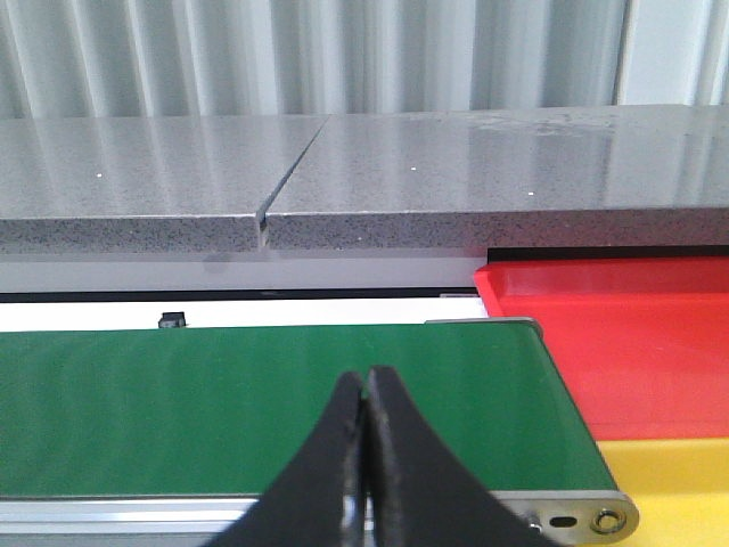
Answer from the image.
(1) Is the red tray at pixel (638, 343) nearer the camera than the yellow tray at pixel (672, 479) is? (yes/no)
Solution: No.
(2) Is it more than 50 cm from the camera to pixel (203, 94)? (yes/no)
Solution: Yes.
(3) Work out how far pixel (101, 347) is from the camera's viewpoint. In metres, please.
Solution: Around 0.359 m.
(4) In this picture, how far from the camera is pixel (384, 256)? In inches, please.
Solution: 21.4 in or so.
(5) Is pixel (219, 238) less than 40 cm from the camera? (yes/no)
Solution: No.
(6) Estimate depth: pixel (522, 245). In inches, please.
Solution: 20.3 in.
